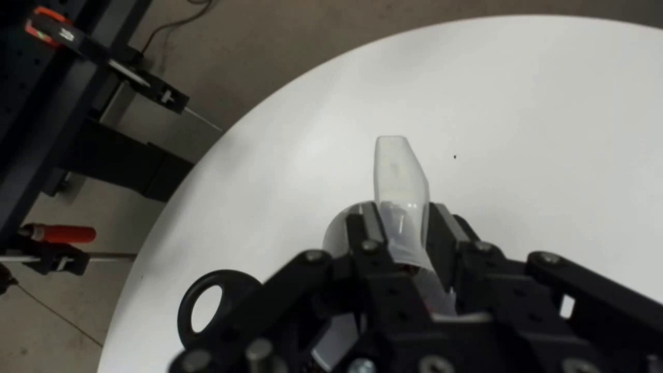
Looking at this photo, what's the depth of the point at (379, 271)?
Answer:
Roughly 110 mm from the viewpoint.
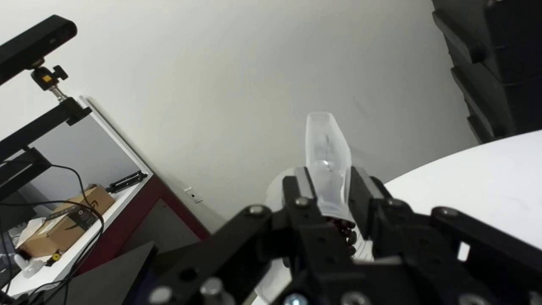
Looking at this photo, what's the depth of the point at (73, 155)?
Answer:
Roughly 1701 mm from the viewpoint.
